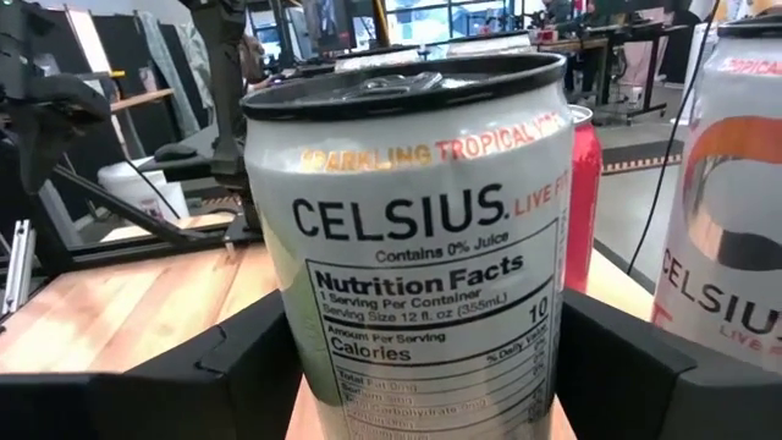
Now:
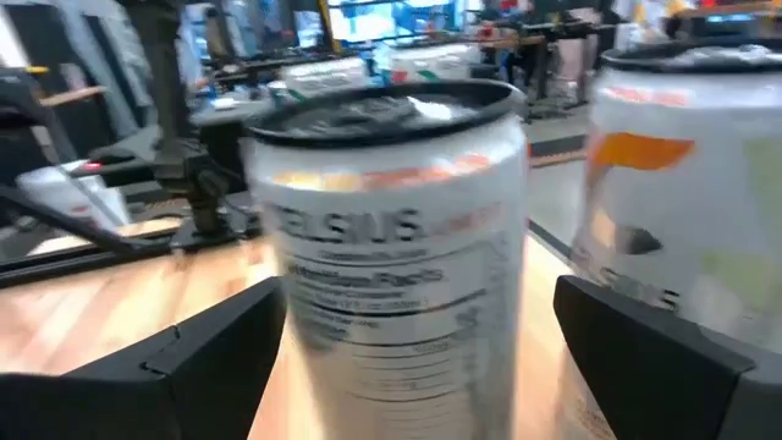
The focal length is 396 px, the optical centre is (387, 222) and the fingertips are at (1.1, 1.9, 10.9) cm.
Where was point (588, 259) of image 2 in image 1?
[684, 275]
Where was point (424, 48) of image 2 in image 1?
[482, 39]
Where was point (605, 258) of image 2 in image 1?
[709, 273]
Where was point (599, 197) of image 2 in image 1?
[701, 199]
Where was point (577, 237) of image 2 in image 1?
[670, 247]
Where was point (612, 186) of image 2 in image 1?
[720, 185]
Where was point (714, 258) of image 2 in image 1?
out of view
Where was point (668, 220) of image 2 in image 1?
out of view
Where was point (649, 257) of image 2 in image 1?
[772, 274]
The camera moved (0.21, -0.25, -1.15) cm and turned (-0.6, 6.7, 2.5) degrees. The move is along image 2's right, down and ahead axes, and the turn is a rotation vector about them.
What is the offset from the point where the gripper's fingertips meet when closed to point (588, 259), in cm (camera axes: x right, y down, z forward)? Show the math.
Match in image 1: (684, 275)
Lens distortion: small
With the camera's turn undone = (684, 275) rotated by (0.6, -6.7, -2.5) degrees = (619, 256)
Parallax in x = 619 - 588 = 31 px
Pixels from centre = 619 - 387 = 232 px
Depth = (focal length * move right - pixels from centre * move ahead) / parallax = (396 * 0.21 - 232 * (-1.15)) / 31 = (83.16 - (-266.8)) / 31 = 349.96 / 31 = 11.3 cm
Right of the camera = (x - centre x) * depth / focal length = (588 - 387) * 11.3 / 396 = 5.7 cm
Down from the camera = (y - centre y) * depth / focal length = (259 - 222) * 11.3 / 396 = 1.1 cm
From the fingertips = (right, down, depth) - fingertips = (5.7, 1.1, 11.3) - (1.1, 1.9, 10.9) = (4.6, -0.8, 0.4) cm
Between the fingers? maybe
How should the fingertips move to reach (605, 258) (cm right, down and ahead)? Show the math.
Match in image 1: (709, 273)
Lens distortion: small
With the camera's turn undone = (709, 273) rotated by (0.6, -6.7, -2.5) degrees = (640, 253)
Parallax in x = 640 - 605 = 35 px
Pixels from centre = 640 - 387 = 253 px
Depth = (focal length * move right - pixels from centre * move ahead) / parallax = (396 * 0.21 - 253 * (-1.15)) / 35 = (83.16 - (-290.95)) / 35 = 374.11 / 35 = 10.7 cm
Right of the camera = (x - centre x) * depth / focal length = (605 - 387) * 10.7 / 396 = 5.9 cm
Down from the camera = (y - centre y) * depth / focal length = (258 - 222) * 10.7 / 396 = 1.0 cm
From the fingertips = (right, down, depth) - fingertips = (5.9, 1.0, 10.7) - (1.1, 1.9, 10.9) = (4.8, -0.9, -0.2) cm
Between the fingers? maybe
